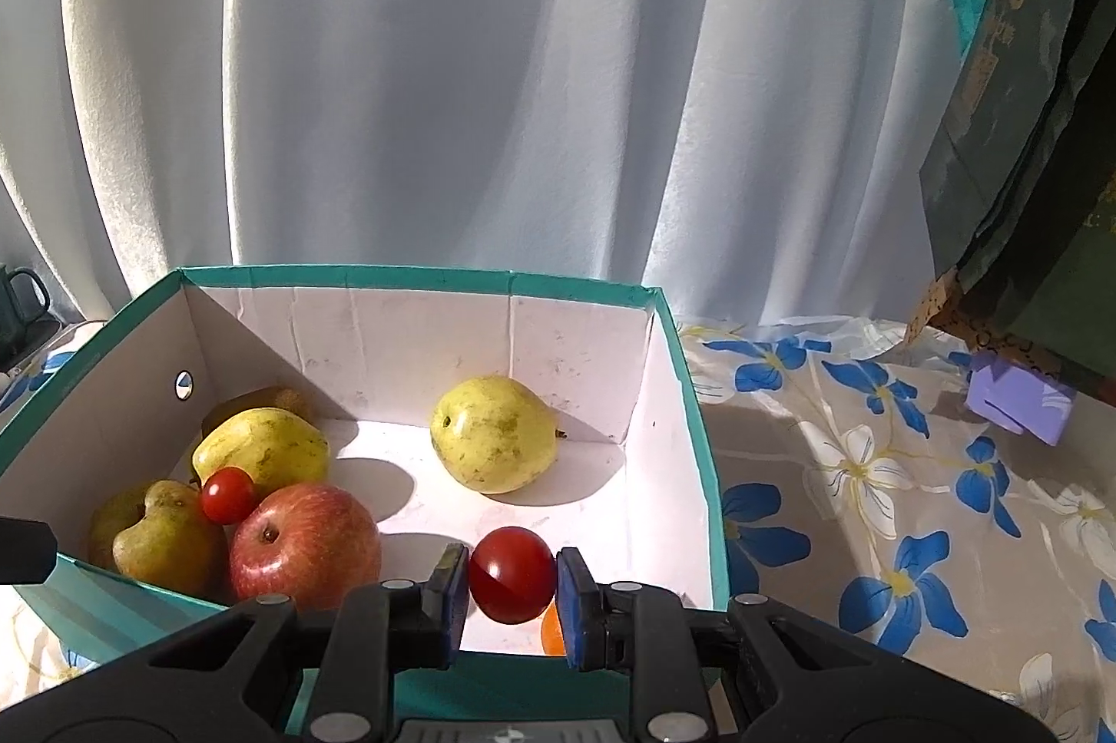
Question: Which way, right or left in the camera's view, would the cherry tomato near <511, 570> move if kicked on the side turned toward the red apple?
Answer: right

Question: Cropping away the upper part of the picture bit by bit, which of the red apple or the yellow pear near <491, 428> is the last to remain?
Answer: the red apple

Question: After rotating the photo 90 degrees counterclockwise, is the red apple lower or higher than the yellow pear?
Answer: lower

Question: Suppose you skip the yellow pear except when it is nearer the camera than the cherry tomato near <511, 570>. Do you skip the yellow pear?
Answer: yes

Question: If we cropped this photo down to only its left half, would the part of the teal box near <371, 341> still be in it?
Answer: yes

Question: Which of the yellow pear or the red apple survives longer if the picture is cropped upward from its bottom?
Answer: the yellow pear

